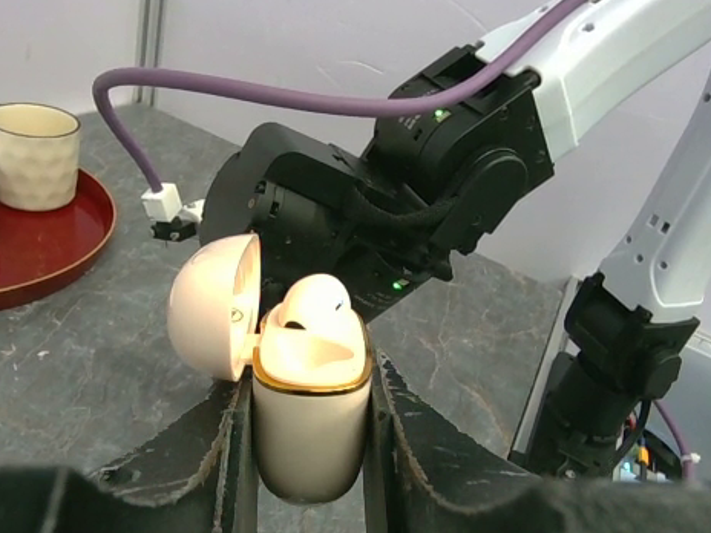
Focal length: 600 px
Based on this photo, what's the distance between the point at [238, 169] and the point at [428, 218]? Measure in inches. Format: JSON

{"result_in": 4}

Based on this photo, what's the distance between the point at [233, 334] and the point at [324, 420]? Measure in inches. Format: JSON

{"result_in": 1}

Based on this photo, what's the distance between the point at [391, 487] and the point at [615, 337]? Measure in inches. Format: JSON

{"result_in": 17}

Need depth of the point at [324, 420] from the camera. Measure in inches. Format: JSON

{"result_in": 4}

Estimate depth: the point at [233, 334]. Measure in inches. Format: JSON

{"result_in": 4}

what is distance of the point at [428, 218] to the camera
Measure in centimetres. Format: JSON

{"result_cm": 29}

